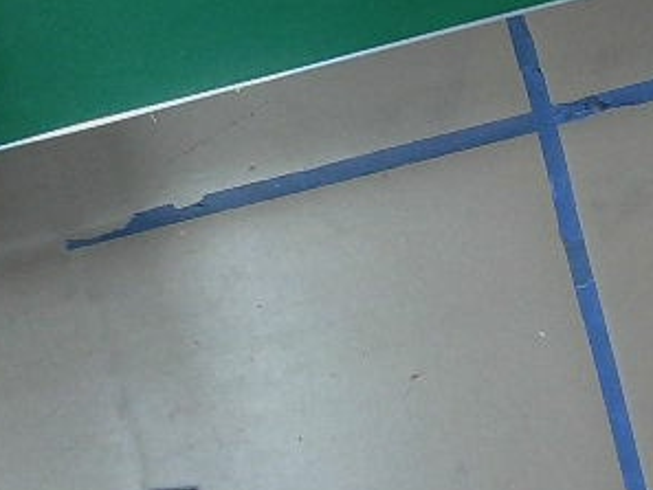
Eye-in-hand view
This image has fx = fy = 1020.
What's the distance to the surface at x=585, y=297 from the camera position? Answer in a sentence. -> The distance between the lens and the surface at x=585, y=297 is 50.2 cm.
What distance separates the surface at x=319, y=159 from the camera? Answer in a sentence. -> The camera's distance to the surface at x=319, y=159 comes out to 51.2 cm.
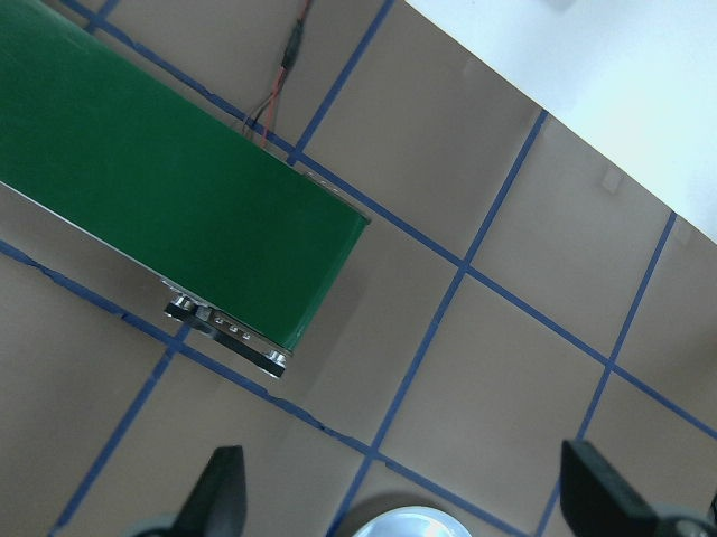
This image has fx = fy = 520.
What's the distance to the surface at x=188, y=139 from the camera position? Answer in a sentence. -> The distance between the lens and the surface at x=188, y=139 is 47.4 cm.
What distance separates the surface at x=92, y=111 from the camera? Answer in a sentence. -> The camera's distance to the surface at x=92, y=111 comes out to 45.3 cm.
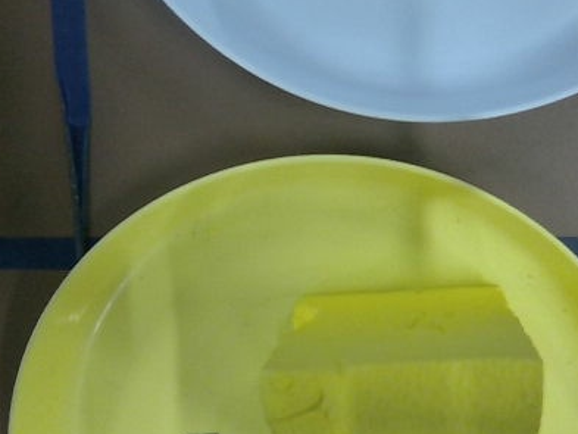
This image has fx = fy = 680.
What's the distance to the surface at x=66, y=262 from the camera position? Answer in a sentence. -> The distance between the lens and the surface at x=66, y=262 is 22.0 cm.
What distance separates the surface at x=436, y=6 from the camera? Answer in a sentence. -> The camera's distance to the surface at x=436, y=6 comes out to 18.7 cm.
